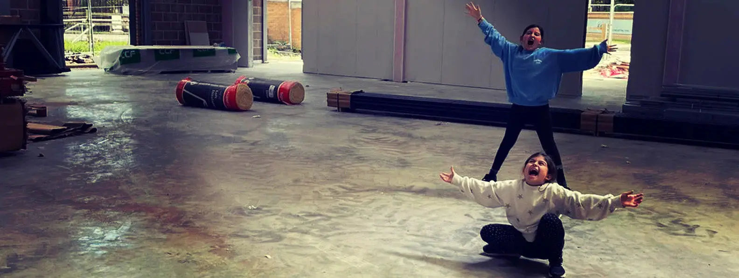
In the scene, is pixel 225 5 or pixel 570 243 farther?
pixel 225 5

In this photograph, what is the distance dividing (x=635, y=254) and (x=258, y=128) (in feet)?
21.2

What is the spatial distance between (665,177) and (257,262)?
16.0 feet

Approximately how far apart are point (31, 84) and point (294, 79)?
6076 mm

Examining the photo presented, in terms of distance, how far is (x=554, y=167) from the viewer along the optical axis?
175 inches

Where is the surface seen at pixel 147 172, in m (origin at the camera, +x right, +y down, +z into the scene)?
(-2.24, 0.33, 7.30)

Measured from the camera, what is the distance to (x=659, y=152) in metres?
9.23

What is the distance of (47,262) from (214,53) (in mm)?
16290

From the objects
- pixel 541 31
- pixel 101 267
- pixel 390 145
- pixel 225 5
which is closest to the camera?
pixel 101 267

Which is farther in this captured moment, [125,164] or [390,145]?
[390,145]

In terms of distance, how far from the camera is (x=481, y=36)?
17.4 metres

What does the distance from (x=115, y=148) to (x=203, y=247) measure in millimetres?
4110

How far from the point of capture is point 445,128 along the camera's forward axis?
10922 mm

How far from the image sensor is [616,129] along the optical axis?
34.1ft

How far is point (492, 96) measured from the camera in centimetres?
1549

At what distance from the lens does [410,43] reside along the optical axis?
18.4 metres

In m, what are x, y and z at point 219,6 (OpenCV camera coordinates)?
(-4.72, -4.18, 22.88)

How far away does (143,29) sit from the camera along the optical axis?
20.6 meters

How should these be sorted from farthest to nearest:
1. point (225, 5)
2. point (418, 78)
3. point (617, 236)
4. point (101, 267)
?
point (225, 5), point (418, 78), point (617, 236), point (101, 267)

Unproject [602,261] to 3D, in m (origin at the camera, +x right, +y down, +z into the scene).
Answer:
(1.55, 0.82, 4.82)

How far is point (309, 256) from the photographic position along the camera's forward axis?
480cm

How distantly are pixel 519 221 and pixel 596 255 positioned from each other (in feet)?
2.57
